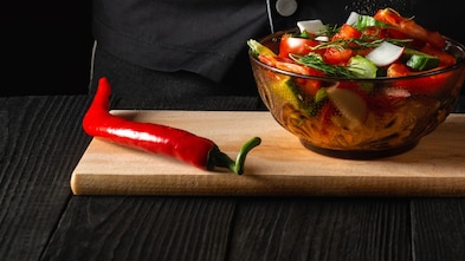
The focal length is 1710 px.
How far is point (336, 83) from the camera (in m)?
1.21
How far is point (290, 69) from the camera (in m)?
1.24
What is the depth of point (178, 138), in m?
1.25
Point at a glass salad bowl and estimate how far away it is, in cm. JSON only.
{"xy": [359, 92], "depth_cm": 121.1}
